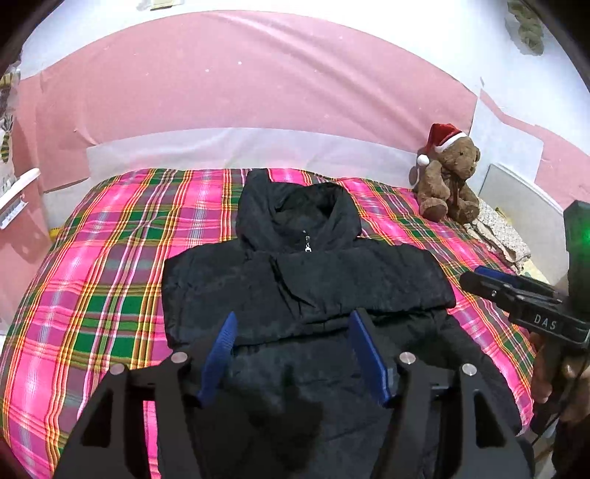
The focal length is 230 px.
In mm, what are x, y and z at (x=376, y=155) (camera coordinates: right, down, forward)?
(347, -396, 826)

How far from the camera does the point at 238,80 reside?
562 mm

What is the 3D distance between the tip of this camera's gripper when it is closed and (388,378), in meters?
0.076

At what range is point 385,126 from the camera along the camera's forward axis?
0.747m

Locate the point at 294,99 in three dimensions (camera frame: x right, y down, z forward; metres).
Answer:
(0.008, -0.516, 0.641)

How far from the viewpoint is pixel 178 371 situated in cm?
6.3

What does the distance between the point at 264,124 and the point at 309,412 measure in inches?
30.89

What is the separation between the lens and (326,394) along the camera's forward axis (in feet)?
0.702

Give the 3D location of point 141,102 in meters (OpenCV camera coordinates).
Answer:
(-0.509, -0.508, 0.514)

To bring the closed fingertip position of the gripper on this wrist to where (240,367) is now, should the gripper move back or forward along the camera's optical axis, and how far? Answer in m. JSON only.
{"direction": "forward", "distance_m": 0.095}

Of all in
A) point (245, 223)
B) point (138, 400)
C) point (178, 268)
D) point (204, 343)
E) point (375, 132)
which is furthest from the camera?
point (375, 132)

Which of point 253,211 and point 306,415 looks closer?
point 306,415

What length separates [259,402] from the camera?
0.196 meters

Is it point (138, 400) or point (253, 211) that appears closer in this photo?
point (138, 400)

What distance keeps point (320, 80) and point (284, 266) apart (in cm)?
67.8

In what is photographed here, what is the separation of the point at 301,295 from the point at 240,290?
0.083 m

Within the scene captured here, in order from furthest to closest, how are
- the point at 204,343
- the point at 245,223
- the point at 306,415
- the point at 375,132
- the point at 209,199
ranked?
1. the point at 375,132
2. the point at 209,199
3. the point at 245,223
4. the point at 306,415
5. the point at 204,343

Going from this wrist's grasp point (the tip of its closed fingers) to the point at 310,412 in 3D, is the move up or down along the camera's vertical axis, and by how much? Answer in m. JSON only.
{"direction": "down", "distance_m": 0.133}

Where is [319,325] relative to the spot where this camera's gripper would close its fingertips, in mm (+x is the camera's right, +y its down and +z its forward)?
(36, 61, 154)

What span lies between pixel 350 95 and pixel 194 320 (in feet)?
2.717

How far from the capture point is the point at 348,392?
0.218 m

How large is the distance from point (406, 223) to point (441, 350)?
50.5 centimetres

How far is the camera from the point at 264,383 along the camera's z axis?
0.215m

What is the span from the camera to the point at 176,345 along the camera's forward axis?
0.237 meters

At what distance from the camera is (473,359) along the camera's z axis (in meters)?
0.254

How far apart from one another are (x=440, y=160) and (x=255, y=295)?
2.988 ft

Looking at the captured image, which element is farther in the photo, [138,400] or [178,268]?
[178,268]
